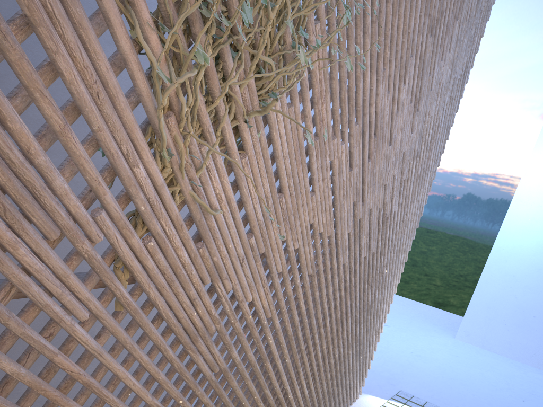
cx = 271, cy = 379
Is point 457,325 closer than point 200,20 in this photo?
No

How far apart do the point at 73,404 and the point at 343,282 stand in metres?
2.07

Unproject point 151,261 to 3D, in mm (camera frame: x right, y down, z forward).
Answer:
(-335, -328, 1221)

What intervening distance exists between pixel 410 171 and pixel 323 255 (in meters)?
1.35

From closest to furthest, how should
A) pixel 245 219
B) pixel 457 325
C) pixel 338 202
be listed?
pixel 245 219 < pixel 338 202 < pixel 457 325

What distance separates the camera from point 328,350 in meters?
3.22

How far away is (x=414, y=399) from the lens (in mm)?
5360

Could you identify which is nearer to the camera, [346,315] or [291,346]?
[291,346]

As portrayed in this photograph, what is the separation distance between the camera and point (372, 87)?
2.11m

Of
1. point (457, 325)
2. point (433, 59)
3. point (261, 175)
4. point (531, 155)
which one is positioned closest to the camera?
point (261, 175)

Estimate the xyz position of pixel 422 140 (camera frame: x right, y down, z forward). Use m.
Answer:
(1.13, -1.79, 3.28)

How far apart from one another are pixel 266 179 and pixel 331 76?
0.58 m

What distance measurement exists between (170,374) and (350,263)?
67.6 inches

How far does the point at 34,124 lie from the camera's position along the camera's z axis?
213cm

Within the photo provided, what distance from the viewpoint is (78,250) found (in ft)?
3.33

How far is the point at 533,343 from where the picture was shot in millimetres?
7887

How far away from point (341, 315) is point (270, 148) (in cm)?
159

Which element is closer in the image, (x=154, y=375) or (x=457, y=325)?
(x=154, y=375)

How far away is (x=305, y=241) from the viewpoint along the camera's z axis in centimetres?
209

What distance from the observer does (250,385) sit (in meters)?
2.16

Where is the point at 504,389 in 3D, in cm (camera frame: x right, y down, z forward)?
(347, 16, 649)

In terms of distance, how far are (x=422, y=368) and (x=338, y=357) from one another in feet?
10.8

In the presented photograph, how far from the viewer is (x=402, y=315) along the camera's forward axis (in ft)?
31.2
